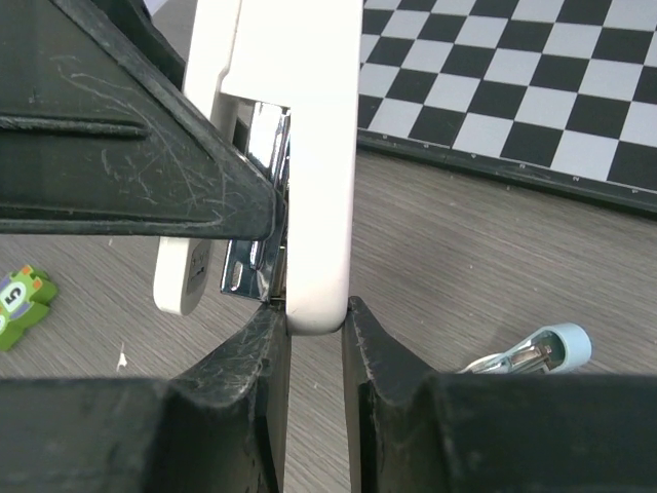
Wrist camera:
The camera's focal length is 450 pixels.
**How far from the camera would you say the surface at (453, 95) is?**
36 centimeters

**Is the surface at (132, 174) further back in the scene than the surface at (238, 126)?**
nope

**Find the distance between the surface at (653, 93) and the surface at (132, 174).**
36 centimeters

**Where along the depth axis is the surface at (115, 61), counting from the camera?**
10 centimeters

